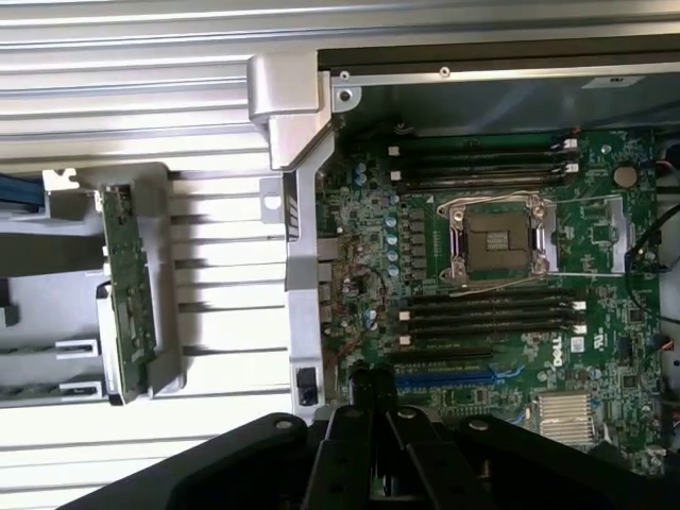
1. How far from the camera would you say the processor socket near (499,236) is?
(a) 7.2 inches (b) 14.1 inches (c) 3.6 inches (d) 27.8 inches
(b)
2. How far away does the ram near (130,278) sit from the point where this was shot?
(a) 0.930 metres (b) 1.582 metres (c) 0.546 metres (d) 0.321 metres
(d)
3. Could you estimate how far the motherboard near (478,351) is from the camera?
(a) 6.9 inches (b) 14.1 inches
(b)
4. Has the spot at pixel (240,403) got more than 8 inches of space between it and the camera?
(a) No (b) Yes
(b)
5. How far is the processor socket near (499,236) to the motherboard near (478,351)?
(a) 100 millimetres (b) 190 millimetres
(a)
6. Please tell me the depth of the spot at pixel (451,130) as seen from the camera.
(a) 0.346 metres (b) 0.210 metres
(a)
